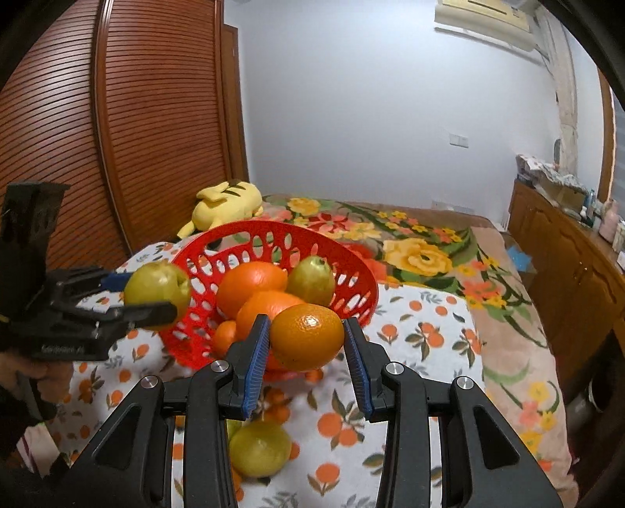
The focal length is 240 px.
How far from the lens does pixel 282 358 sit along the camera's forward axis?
0.363ft

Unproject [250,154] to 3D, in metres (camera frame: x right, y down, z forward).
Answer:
(-0.559, -1.048, 2.211)

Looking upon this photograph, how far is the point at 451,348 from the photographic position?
0.837ft

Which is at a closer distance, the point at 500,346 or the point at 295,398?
the point at 295,398

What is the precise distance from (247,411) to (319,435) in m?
0.173

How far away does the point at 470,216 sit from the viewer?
118.7 centimetres

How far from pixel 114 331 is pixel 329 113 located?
2.105m

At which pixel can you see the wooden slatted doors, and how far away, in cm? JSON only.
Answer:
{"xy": [137, 117], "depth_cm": 64.2}

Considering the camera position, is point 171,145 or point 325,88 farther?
point 325,88

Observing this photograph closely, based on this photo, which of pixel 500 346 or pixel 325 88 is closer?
pixel 500 346

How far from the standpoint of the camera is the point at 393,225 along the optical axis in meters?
1.166

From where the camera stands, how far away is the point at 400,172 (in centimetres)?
184.0

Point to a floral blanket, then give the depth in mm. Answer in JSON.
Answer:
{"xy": [410, 250], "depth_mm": 968}

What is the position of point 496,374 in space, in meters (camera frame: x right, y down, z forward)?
(0.504, 0.307, 0.433)

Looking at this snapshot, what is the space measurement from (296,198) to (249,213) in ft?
1.251

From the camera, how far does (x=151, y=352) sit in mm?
262

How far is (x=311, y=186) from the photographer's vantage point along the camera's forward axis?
2.205 metres

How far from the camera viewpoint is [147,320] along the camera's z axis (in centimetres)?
13.8

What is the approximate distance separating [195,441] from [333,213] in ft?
4.289
